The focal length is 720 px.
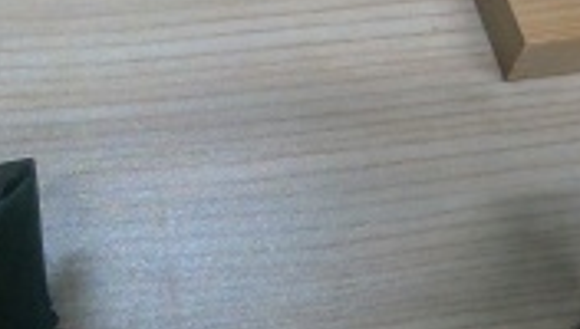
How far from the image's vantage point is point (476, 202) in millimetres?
110

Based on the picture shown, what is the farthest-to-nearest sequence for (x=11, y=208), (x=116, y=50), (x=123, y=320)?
(x=116, y=50)
(x=123, y=320)
(x=11, y=208)

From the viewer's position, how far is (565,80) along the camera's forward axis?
0.121m

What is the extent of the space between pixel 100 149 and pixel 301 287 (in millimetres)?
38

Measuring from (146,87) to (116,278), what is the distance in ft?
0.109

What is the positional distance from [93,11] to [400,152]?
0.191 feet

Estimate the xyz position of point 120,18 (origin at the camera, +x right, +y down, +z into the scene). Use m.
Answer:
(-0.030, -0.025, 0.124)

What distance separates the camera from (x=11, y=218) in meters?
0.076

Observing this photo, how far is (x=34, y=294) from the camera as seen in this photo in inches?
3.20

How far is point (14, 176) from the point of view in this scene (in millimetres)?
80

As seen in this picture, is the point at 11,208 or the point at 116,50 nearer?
the point at 11,208

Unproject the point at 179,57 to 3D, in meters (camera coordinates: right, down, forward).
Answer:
(-0.019, -0.018, 0.120)

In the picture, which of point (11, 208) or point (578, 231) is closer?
point (11, 208)

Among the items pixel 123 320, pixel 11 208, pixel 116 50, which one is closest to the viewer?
pixel 11 208

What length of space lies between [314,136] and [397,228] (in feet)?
0.065

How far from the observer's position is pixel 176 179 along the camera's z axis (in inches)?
4.30

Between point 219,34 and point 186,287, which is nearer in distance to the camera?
point 186,287

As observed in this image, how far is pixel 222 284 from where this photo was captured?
0.101m

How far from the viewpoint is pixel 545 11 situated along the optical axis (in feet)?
0.387

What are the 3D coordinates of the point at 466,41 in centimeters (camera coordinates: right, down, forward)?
(3.0, -2.1, 12.4)

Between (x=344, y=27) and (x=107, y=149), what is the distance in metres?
0.046

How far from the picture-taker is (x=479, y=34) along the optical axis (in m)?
0.125
